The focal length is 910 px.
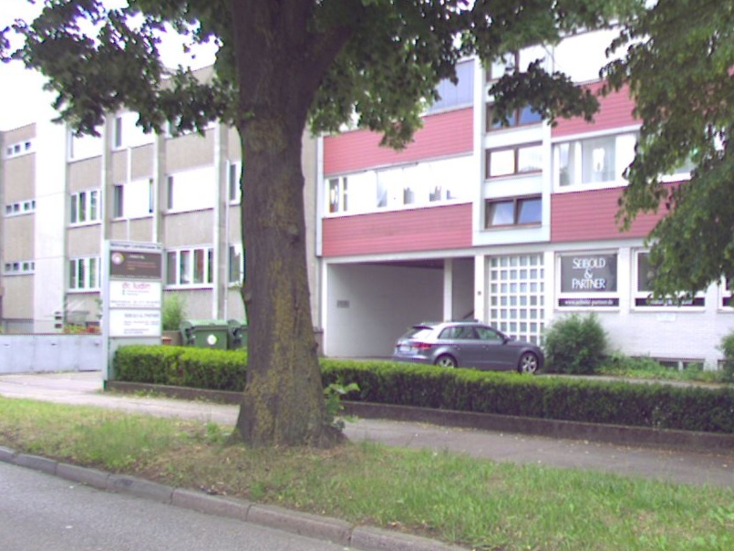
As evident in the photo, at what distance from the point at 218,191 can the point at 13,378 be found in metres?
13.3

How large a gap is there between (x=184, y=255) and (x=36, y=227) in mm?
12766

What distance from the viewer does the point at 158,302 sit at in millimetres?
21208

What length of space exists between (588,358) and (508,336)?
3740 mm

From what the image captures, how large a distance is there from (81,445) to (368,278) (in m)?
25.7

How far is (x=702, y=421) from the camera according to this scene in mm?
9984

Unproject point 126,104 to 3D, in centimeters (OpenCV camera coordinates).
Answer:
(-276, -193, 1117)

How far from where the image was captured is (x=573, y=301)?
25.8 meters

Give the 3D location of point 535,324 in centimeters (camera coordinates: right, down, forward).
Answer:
(513, 145, 2719)

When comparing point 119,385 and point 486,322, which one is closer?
point 119,385

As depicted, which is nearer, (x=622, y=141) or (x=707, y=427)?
(x=707, y=427)

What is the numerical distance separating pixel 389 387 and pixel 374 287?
2227 cm

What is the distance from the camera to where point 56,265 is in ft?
162

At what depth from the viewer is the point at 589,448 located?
34.1ft

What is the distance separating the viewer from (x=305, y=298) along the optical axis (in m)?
9.29

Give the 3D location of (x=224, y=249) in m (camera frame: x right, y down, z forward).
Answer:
(-5.59, -1.00, 37.91)

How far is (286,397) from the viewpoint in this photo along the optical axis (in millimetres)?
8897

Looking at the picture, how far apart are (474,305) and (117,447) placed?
64.4 ft

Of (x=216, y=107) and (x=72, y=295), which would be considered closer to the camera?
(x=216, y=107)

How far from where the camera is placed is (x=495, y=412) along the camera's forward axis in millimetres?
12597

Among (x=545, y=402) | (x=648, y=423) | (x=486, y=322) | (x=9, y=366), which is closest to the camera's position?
(x=648, y=423)

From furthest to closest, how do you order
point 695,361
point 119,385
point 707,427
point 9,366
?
1. point 9,366
2. point 695,361
3. point 119,385
4. point 707,427

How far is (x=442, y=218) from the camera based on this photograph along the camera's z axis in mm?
29806
